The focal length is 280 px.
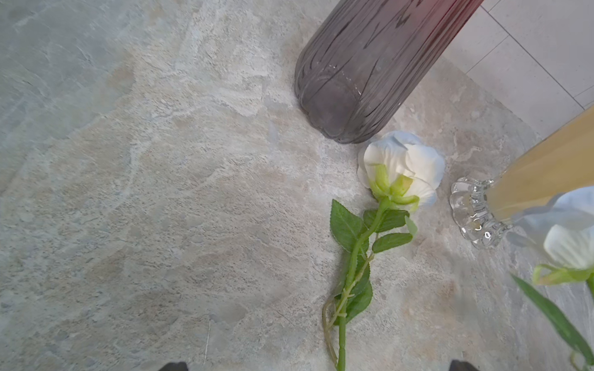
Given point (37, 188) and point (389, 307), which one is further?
point (389, 307)

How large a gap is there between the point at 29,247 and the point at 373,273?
0.742 feet

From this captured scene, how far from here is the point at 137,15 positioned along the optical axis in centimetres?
24.0

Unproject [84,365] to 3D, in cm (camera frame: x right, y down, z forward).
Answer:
(-10.6, 8.5, 14.2)

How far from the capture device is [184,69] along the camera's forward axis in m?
0.238

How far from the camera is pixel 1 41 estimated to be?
0.627 ft

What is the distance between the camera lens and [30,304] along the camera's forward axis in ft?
0.473

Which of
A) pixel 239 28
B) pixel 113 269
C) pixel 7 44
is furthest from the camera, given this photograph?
pixel 239 28

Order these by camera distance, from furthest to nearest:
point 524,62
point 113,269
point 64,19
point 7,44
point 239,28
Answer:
point 524,62, point 239,28, point 64,19, point 7,44, point 113,269

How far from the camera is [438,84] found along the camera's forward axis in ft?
1.384

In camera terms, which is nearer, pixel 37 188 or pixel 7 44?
pixel 37 188

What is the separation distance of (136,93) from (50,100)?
0.151 feet

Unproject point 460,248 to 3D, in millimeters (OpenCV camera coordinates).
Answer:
(189, 69, 301)

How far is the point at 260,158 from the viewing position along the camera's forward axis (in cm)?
23.5

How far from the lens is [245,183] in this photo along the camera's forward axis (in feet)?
0.722

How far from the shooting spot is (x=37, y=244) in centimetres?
15.6

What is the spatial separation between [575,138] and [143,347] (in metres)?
0.356

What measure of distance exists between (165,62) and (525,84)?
2.038 feet

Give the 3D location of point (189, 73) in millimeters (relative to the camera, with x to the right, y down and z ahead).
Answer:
(-84, -82, 239)

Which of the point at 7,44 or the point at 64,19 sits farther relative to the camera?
the point at 64,19

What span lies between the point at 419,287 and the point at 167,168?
236 millimetres

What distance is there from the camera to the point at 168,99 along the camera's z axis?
0.222m

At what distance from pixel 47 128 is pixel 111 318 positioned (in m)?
0.113
